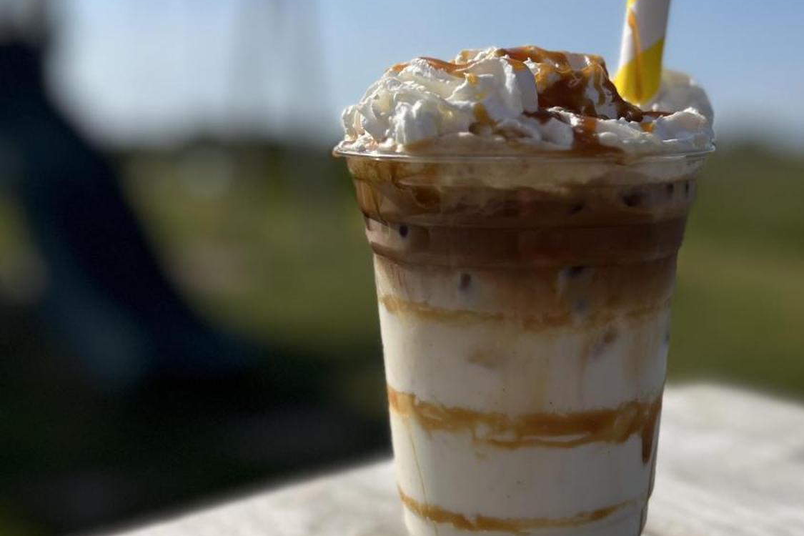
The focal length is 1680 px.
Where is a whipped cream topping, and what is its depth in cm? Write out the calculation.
Position in the image: (520, 106)
Opposite edges: (349, 106), (709, 109)
Apparent span = √((709 − 349)² + (109 − 106)²) = 360 px
Actual span ≈ 8.8 cm
Depth = focal length × actual span / apparent span = 1680 × 8.8 / 360 = 41.1 cm
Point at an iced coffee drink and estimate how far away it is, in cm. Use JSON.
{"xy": [523, 318], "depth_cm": 41.4}
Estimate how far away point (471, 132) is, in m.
0.40
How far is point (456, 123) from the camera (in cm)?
40.1
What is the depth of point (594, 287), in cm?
41.6
